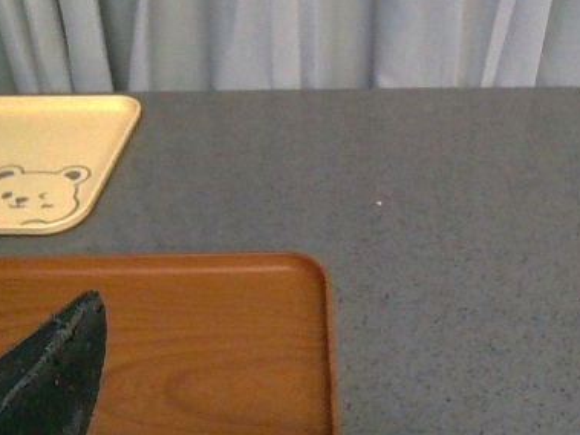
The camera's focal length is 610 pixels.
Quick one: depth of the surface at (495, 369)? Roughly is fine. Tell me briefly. 377 millimetres or so.
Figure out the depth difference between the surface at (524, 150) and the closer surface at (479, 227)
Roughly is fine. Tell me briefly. Close to 90 millimetres.
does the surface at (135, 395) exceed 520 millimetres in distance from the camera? no
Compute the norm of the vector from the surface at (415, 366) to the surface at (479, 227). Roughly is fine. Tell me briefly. roughly 153 millimetres
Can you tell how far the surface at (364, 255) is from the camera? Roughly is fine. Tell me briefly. About 463 millimetres.
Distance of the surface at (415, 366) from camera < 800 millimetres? yes
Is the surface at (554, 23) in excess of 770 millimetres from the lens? no
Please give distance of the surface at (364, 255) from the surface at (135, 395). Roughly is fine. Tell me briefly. I get 191 millimetres.
